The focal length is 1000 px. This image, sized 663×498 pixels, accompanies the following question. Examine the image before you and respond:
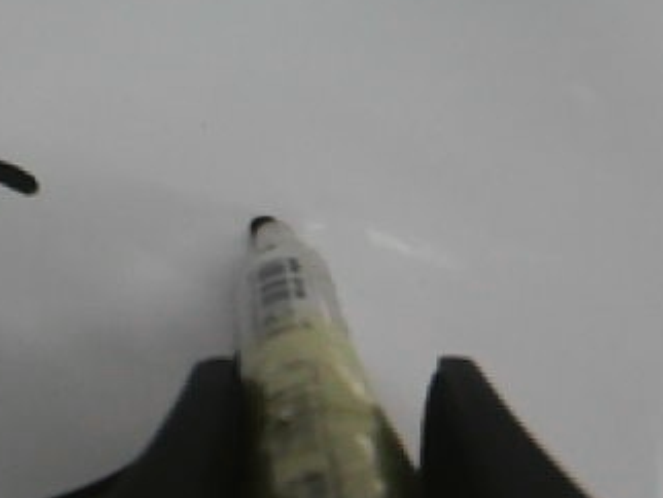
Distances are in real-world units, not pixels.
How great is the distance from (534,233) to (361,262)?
0.032 m

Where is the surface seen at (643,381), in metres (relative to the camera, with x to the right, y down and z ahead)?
(0.056, 0.023, 0.182)

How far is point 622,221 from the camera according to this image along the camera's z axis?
0.183 metres

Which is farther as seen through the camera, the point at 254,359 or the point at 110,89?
the point at 110,89

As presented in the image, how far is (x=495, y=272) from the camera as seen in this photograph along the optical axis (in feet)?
0.599

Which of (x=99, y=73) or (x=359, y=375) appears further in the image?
(x=99, y=73)

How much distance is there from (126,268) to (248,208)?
2.4 cm

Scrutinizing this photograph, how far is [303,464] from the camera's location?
9.6 cm

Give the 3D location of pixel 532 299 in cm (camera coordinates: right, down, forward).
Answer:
(3.6, 0.9, 18.2)

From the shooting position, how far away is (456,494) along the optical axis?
0.086 m

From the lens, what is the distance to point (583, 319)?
0.183 m

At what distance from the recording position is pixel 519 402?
0.597ft

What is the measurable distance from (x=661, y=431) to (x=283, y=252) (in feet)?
0.252

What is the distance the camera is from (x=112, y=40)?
182 mm

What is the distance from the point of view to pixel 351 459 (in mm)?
97

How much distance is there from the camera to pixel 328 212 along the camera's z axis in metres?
0.183

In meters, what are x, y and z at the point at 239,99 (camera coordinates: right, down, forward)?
(-0.017, -0.027, 0.182)

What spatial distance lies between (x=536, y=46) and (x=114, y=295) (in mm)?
89

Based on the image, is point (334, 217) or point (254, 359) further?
point (334, 217)

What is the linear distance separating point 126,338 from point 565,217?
82 mm

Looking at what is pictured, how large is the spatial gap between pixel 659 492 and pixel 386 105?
3.28 inches
